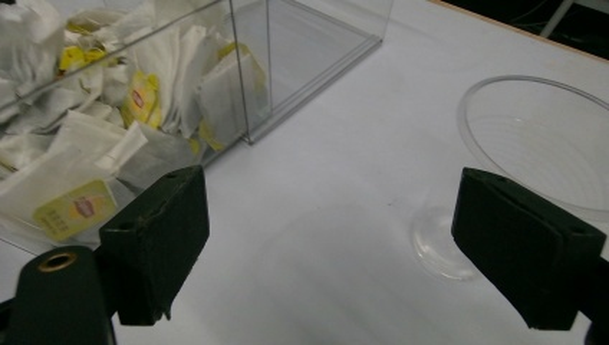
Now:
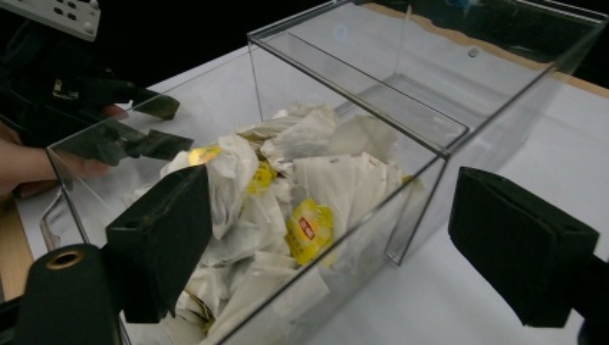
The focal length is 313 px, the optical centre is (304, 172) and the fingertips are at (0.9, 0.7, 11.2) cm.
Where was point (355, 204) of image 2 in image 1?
[180, 67]
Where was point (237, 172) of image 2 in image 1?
[25, 17]
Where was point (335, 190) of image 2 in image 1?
[160, 57]
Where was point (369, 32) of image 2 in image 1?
out of view
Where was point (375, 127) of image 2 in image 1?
out of view
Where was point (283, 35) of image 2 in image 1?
out of view
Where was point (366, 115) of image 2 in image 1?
out of view
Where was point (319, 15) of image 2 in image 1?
out of view
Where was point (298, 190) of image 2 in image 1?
[130, 67]
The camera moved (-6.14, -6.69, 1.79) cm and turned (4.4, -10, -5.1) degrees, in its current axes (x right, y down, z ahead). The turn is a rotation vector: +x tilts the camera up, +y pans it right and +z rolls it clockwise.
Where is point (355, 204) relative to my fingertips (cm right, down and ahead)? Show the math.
Match in image 1: (180, 67)
Lens distortion: small
Corrected for the turn = (180, 67) rotated by (-4.4, 10, 5.1) degrees = (250, 90)
Disparity in y = 90 - 204 = -114 px
Pixels from centre = 90 - 172 = -82 px
Depth = (focal length * move down - pixels from centre * move ahead) / disparity = (313 * (-6.69) - (-82) * 1.79) / (-114) = (-2093.97 - (-146.78)) / (-114) = -1947.19 / (-114) = 17.1 cm
Right of the camera = (x - centre x) * depth / focal length = (355 - 304) * 17.1 / 313 = 2.8 cm
Down from the camera = (y - centre y) * depth / focal length = (204 - 172) * 17.1 / 313 = 1.7 cm
From the fingertips = (right, down, depth) - fingertips = (2.8, 1.7, 17.1) - (0.9, 0.7, 11.2) = (1.9, 1.0, 5.9) cm
Between the fingers? no
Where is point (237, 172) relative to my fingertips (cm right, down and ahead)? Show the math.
Match in image 1: (25, 17)
Lens distortion: small
Corrected for the turn = (25, 17) rotated by (-4.4, 10, 5.1) degrees = (129, 44)
Disparity in y = 44 - 172 = -128 px
Pixels from centre = 44 - 172 = -128 px
Depth = (focal length * move down - pixels from centre * move ahead) / disparity = (313 * (-6.69) - (-128) * 1.79) / (-128) = (-2093.97 - (-229.12)) / (-128) = -1864.85 / (-128) = 14.6 cm
Right of the camera = (x - centre x) * depth / focal length = (237 - 304) * 14.6 / 313 = -3.1 cm
Down from the camera = (y - centre y) * depth / focal length = (172 - 172) * 14.6 / 313 = 0.0 cm
From the fingertips = (right, down, depth) - fingertips = (-3.1, 0.0, 14.6) - (0.9, 0.7, 11.2) = (-4.0, -0.7, 3.4) cm
Between the fingers? no
